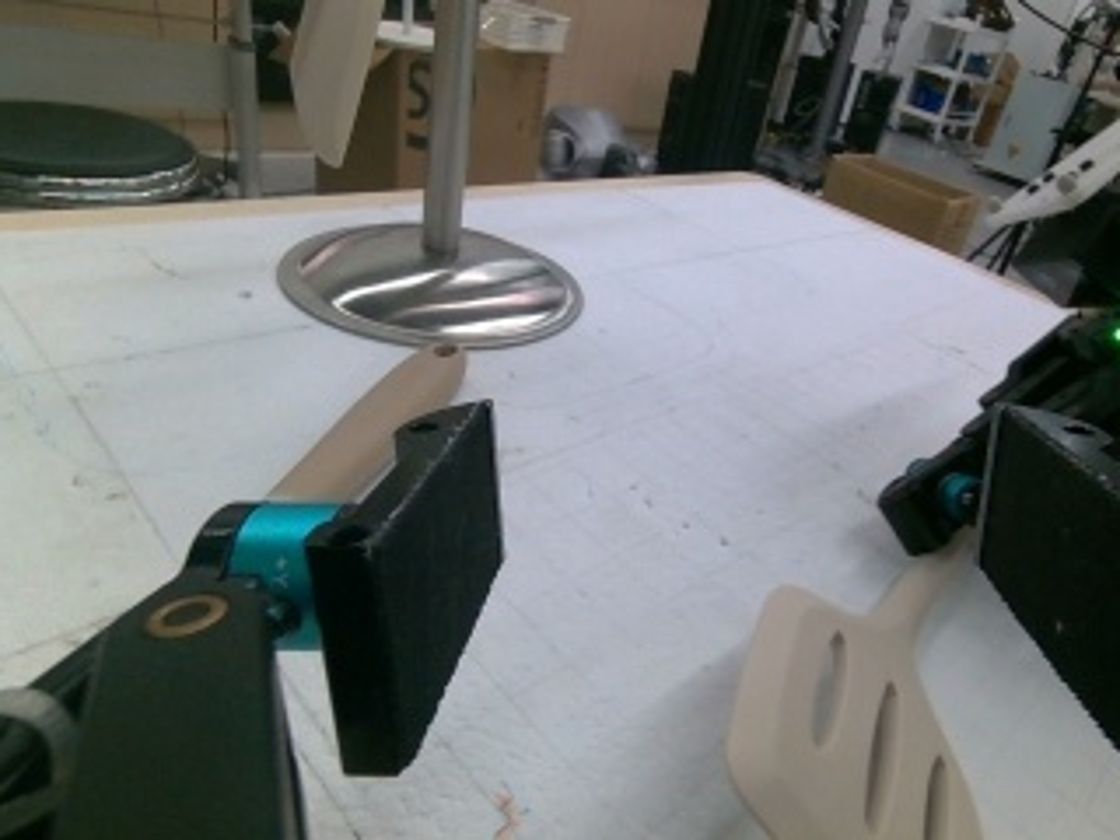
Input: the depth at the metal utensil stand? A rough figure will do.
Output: 364mm
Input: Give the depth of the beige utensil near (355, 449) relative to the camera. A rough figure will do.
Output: 240mm
